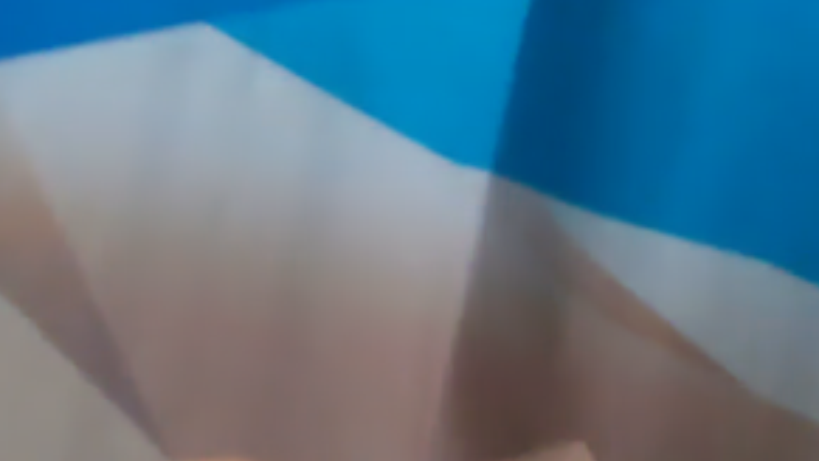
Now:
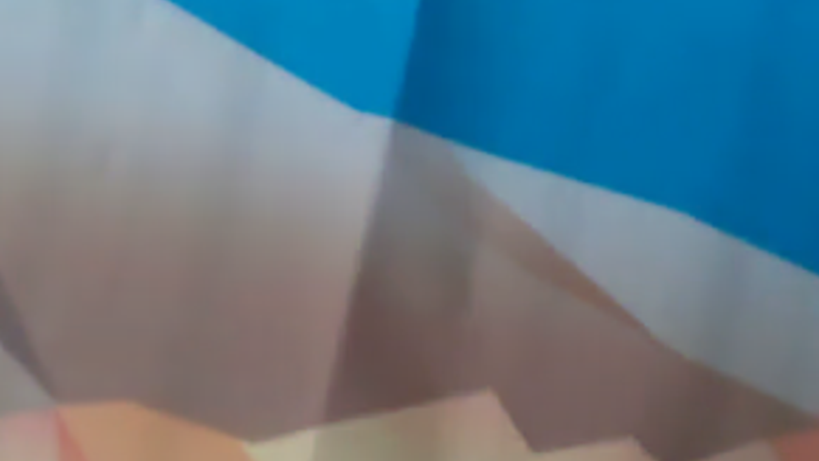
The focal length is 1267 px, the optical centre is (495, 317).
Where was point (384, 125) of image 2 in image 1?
[483, 178]
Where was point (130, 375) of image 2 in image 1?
[237, 429]
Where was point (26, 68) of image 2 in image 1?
[129, 130]
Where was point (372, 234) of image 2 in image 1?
[470, 288]
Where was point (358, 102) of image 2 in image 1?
[458, 156]
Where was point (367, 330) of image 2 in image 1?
[467, 382]
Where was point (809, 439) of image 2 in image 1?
out of view
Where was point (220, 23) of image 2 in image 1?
[318, 84]
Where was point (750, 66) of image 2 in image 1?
out of view
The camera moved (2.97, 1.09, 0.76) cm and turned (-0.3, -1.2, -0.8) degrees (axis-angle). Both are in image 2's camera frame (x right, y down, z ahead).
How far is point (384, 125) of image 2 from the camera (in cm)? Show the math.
Match in image 1: (483, 178)
Lens distortion: small
With the camera's turn undone = (483, 178) rotated by (0.3, 1.2, 0.8) degrees = (512, 171)
Disparity in x = 512 - 384 = 128 px
Pixels from centre = 512 - 495 = 17 px
Depth = (focal length * move right - pixels from centre * move ahead) / disparity = (1267 * 2.97 - 17 * 0.76) / 128 = (3762.99 - 12.92) / 128 = 3750.07 / 128 = 29.3 cm
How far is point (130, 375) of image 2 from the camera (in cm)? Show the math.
Match in image 1: (237, 429)
Lens distortion: small
With the camera's turn undone = (237, 429) rotated by (0.3, 1.2, 0.8) degrees = (263, 418)
Disparity in x = 263 - 130 = 133 px
Pixels from centre = 263 - 495 = -232 px
Depth = (focal length * move right - pixels from centre * move ahead) / disparity = (1267 * 2.97 - (-232) * 0.76) / 133 = (3762.99 - (-176.32)) / 133 = 3939.31 / 133 = 29.6 cm
